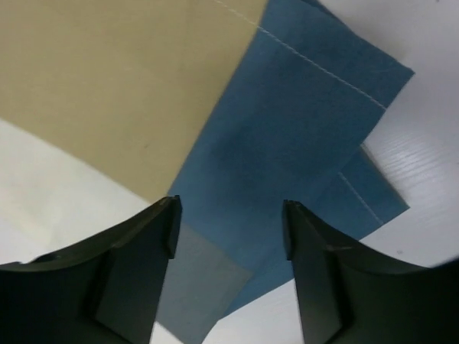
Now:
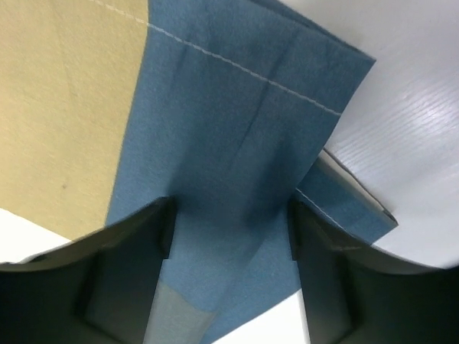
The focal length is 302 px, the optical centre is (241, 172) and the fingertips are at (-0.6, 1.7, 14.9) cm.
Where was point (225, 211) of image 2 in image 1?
[283, 179]
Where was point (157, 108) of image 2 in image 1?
[246, 88]
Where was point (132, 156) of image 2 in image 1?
[215, 125]
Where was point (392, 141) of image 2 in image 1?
[410, 145]
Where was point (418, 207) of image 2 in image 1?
[424, 197]
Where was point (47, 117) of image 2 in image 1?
[153, 85]
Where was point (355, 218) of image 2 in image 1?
[379, 199]
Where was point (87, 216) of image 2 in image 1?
[159, 175]
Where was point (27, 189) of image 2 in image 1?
[112, 145]
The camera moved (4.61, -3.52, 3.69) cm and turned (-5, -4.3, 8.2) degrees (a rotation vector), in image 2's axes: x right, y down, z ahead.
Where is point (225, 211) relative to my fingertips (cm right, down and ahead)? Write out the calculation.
Match in image 1: (283, 179)
Lens distortion: small
Corrected for the turn = (283, 179) rotated by (5, 4.3, -8.2) degrees = (305, 145)
Shift in x = 305 - 225 = 80 px
Pixels from centre = 305 - 241 = 64 px
Depth = (focal length * move right - pixels from centre * move ahead) / shift = (302 * 4.61 - 64 * 3.69) / 80 = (1392.22 - 236.16) / 80 = 1156.06 / 80 = 14.5 cm
Right of the camera = (x - centre x) * depth / focal length = (225 - 241) * 14.5 / 302 = -0.8 cm
Down from the camera = (y - centre y) * depth / focal length = (211 - 172) * 14.5 / 302 = 1.9 cm
From the fingertips = (right, down, depth) - fingertips = (-0.8, 1.9, 14.5) - (-0.6, 1.7, 14.9) = (-0.2, 0.2, -0.4) cm
Between the fingers? yes
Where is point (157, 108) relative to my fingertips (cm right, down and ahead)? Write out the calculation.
Match in image 1: (246, 88)
Lens distortion: small
Corrected for the turn = (246, 88) rotated by (5, 4.3, -8.2) degrees = (255, 57)
Shift in x = 255 - 157 = 98 px
Pixels from centre = 255 - 241 = 14 px
Depth = (focal length * move right - pixels from centre * move ahead) / shift = (302 * 4.61 - 14 * 3.69) / 98 = (1392.22 - 51.66) / 98 = 1340.56 / 98 = 13.7 cm
Right of the camera = (x - centre x) * depth / focal length = (157 - 241) * 13.7 / 302 = -3.8 cm
Down from the camera = (y - centre y) * depth / focal length = (108 - 172) * 13.7 / 302 = -2.9 cm
From the fingertips = (right, down, depth) - fingertips = (-3.8, -2.9, 13.7) - (-0.6, 1.7, 14.9) = (-3.2, -4.6, -1.2) cm
Between the fingers? no
